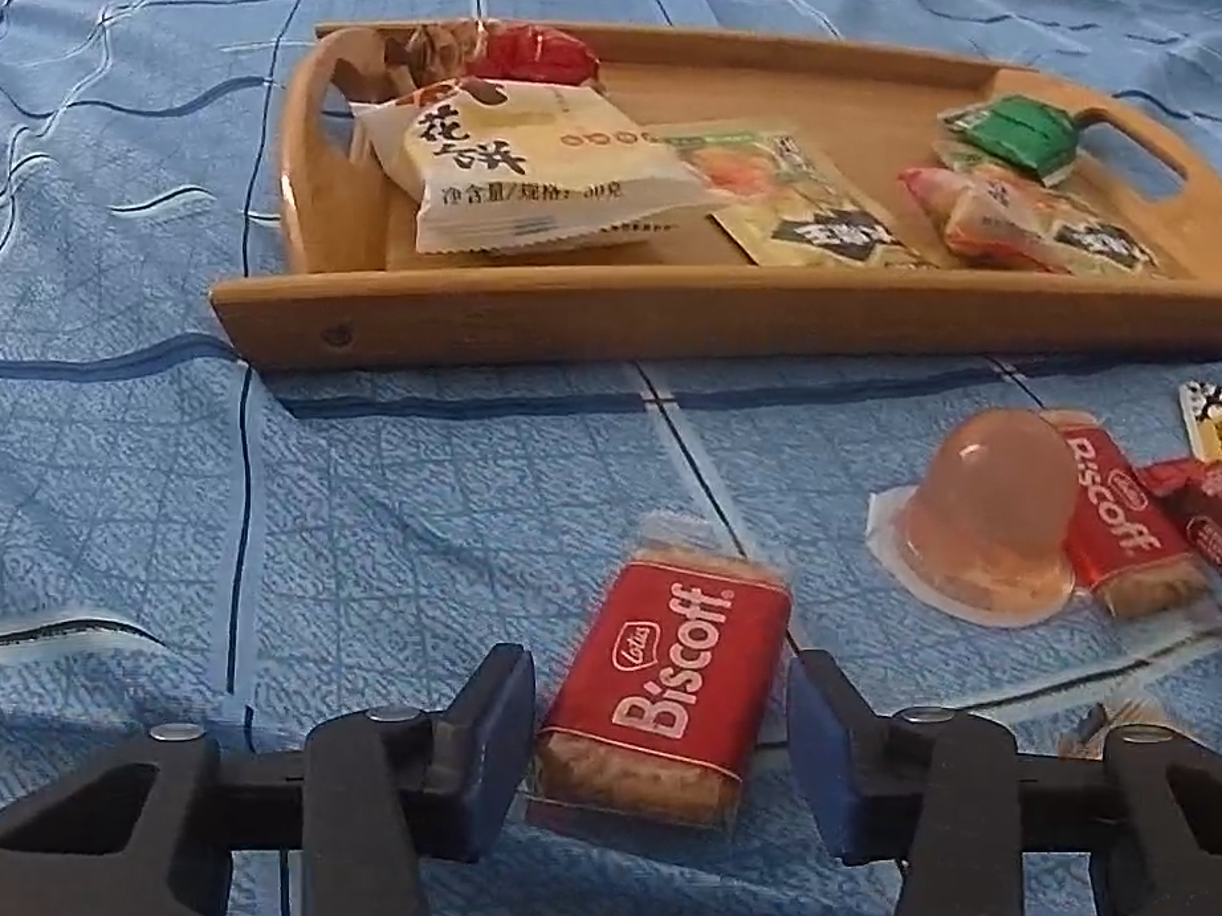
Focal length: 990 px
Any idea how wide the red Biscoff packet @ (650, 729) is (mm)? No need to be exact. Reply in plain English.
Maybe 31 mm.
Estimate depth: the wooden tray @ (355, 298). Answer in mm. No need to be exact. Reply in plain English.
231 mm.
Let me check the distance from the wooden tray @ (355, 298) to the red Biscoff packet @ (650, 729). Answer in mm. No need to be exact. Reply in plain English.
Estimated: 137 mm.
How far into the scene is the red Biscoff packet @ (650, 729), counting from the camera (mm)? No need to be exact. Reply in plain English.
The red Biscoff packet @ (650, 729) sits about 146 mm away.
